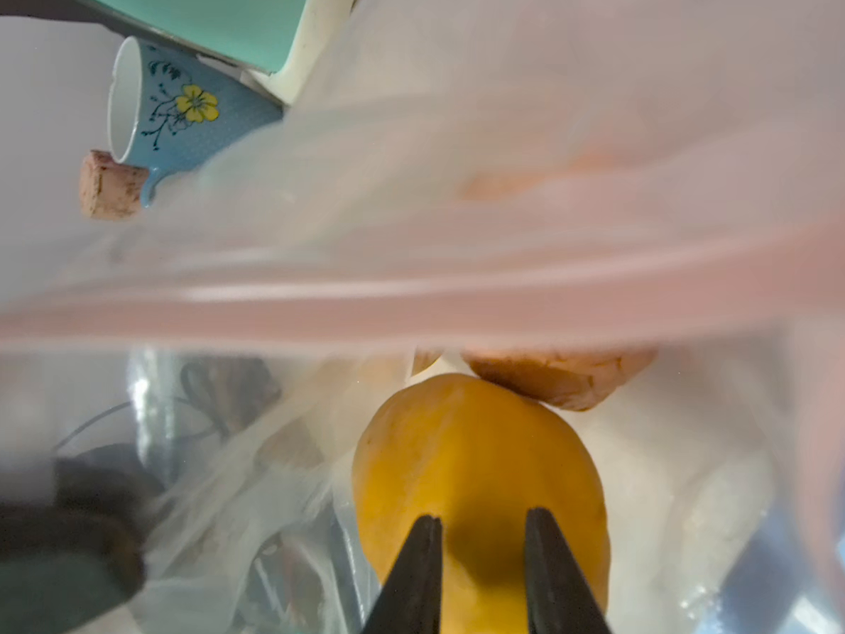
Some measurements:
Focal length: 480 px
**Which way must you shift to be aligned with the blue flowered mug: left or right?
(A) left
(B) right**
A

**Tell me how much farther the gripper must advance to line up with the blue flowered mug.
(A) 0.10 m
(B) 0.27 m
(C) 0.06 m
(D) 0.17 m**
B

